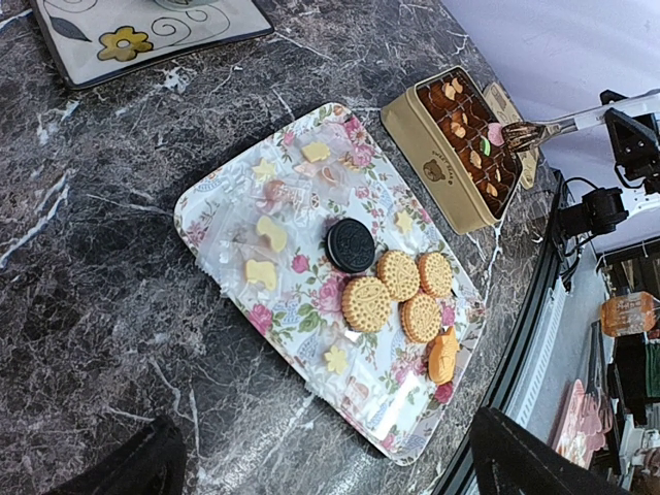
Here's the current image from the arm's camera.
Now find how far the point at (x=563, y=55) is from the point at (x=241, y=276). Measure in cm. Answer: 85.0
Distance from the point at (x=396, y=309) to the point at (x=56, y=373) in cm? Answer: 27.8
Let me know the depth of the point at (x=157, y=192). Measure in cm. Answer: 23.0
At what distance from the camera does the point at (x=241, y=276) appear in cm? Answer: 23.3
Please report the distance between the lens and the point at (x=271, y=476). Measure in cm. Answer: 22.1
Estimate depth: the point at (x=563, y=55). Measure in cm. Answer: 59.7
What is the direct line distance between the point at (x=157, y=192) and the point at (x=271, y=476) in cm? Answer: 22.2
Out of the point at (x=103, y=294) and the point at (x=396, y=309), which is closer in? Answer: point at (x=103, y=294)
